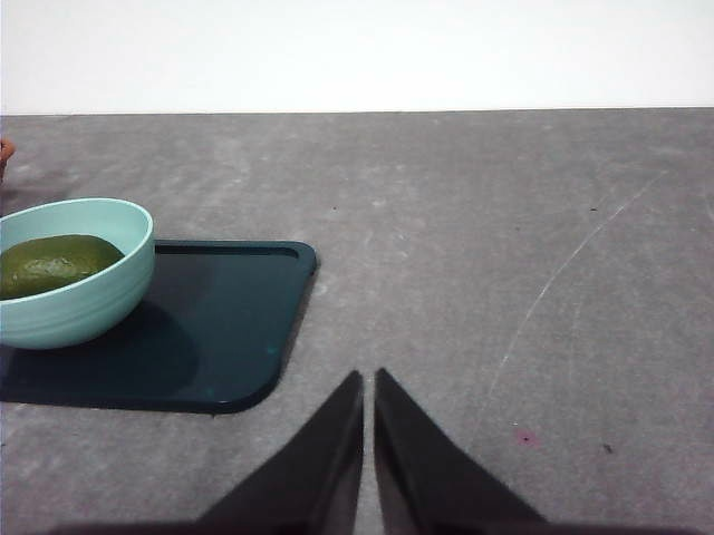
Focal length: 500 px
Point column 475, row 308 lies at roughly 329 mm from the camera.
The distance from the camera to point column 71, row 249 is 302 mm.
From where the picture was taken, the avocado near column 56, row 261 is about 295 mm away.
In this image, the depth of point column 231, row 334 is roughly 309 mm.
In the real scene, the avocado near column 56, row 261 and point column 231, row 334 are separated by 109 mm, point to point.
The 3D distance between point column 671, row 341 and point column 112, row 430 comes to 313 mm.
Taking depth into account, point column 475, row 308 and point column 555, row 337 are 51 mm apart.
